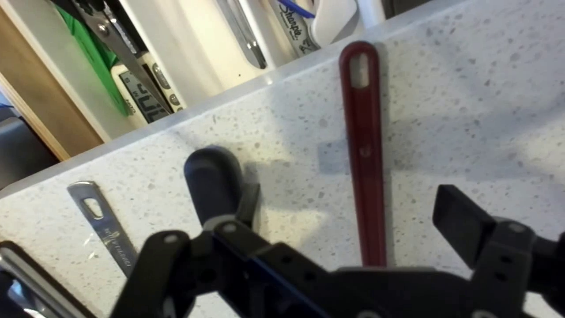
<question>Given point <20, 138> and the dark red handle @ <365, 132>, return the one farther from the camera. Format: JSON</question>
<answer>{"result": "point <20, 138>"}</answer>
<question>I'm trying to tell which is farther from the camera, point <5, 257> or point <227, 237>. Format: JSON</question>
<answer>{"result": "point <5, 257>"}</answer>
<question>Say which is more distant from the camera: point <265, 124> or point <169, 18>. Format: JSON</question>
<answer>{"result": "point <169, 18>"}</answer>
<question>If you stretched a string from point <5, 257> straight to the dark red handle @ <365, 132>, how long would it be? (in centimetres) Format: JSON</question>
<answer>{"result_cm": 27.8}</answer>
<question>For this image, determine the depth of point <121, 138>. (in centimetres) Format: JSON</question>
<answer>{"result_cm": 23.0}</answer>
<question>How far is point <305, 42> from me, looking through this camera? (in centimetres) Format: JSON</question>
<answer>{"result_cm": 29.7}</answer>
